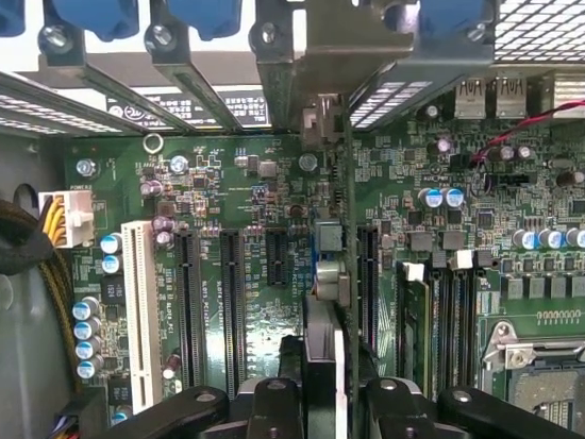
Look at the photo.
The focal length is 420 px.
Depth reading at the motherboard at (271, 229)? Reply in plain English. Answer: The motherboard at (271, 229) is at a depth of 19.3 cm.
What depth would a depth sensor at the camera report for the spot at (60, 406)? Reply in plain English. Answer: The spot at (60, 406) is at a depth of 19.2 cm.
Find the depth of the spot at (71, 331). Reply in plain English. Answer: The spot at (71, 331) is at a depth of 19.4 cm.
